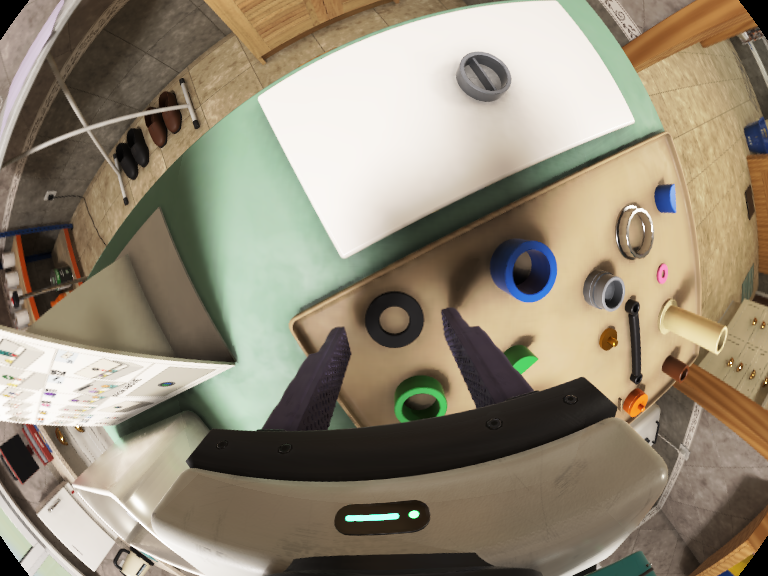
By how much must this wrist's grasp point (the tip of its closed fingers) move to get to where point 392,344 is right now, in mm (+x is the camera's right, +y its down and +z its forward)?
(-1, 15, 29)

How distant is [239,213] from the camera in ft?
0.730

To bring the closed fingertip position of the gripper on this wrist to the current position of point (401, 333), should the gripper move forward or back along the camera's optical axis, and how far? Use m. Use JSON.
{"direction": "forward", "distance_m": 0.027}

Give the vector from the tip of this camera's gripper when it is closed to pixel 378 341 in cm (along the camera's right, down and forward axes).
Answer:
(-1.3, 1.2, 2.8)

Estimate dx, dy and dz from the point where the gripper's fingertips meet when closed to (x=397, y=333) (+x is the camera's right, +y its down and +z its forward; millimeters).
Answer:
(3, 6, 30)

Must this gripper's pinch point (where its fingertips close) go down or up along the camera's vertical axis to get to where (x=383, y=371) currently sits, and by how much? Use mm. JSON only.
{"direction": "down", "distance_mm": 43}

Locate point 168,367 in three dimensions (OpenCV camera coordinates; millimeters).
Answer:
(-189, 70, 182)

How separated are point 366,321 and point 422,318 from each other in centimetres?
4.7

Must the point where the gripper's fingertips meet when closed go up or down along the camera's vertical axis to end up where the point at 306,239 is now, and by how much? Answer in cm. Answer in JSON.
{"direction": "up", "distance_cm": 7.5}

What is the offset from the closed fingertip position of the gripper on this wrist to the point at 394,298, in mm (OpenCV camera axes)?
(0, -25, 20)

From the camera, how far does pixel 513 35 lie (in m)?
0.160

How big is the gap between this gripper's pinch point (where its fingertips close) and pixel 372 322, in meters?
0.031

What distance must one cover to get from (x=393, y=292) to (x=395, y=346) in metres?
0.048

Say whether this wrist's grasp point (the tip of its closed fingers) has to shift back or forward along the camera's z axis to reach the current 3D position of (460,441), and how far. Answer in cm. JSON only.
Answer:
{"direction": "back", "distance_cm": 14.6}

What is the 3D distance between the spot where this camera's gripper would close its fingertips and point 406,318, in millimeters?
31

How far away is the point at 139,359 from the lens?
0.480 ft

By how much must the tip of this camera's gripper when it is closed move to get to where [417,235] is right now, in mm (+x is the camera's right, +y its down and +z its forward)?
(19, -77, 18)

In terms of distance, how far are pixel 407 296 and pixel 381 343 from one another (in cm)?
4.7

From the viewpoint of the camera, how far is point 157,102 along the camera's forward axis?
2.909 feet

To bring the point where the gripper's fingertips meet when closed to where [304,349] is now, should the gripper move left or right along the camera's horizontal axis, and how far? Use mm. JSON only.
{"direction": "left", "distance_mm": 78}
